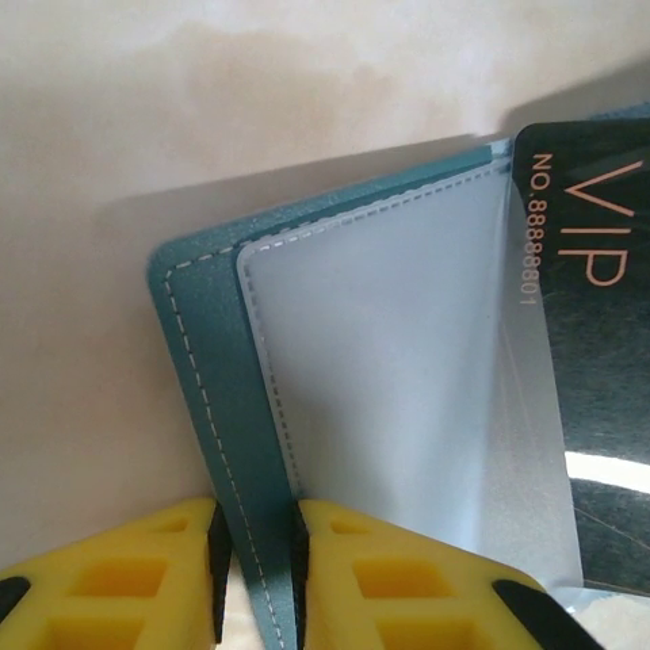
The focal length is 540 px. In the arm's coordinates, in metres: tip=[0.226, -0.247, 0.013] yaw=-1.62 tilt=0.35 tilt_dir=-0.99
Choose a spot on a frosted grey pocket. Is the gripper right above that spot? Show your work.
Frosted grey pocket: pixel (386, 393)
Spot straight below the gripper: (261, 524)
Offset right in the image: about 0.022 m
Offset up in the image: about 0.023 m
Image right, in the arm's axes = (cos(yaw), sin(yaw)) = (cos(-1.62), sin(-1.62)) = (-0.049, -0.999)
Image up, in the arm's axes = (-sin(yaw), cos(yaw)) = (0.999, -0.049)
Move = offset right * image right + offset up * image up = 0.022 * (-0.049, -0.999) + 0.023 * (0.999, -0.049) = (0.022, -0.023) m
Goal = tip + move = (0.226, -0.247) + (0.022, -0.023) = (0.248, -0.270) m
Distance to move = sqrt(0.022^2 + (-0.023)^2) = 0.032 m
Lined up (within 0.02 m)? 0.032 >= 0.02, so no
